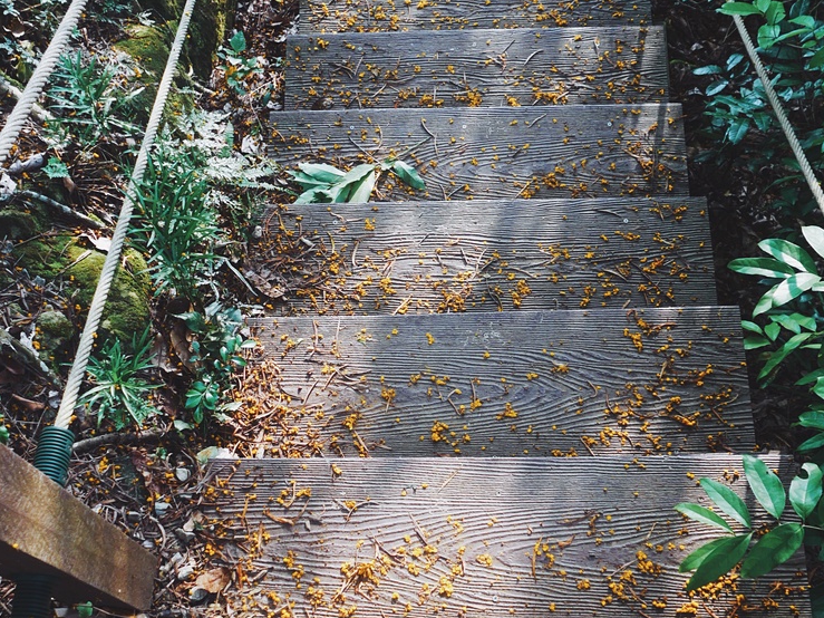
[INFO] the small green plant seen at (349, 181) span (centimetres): 29
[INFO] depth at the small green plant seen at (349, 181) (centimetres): 230
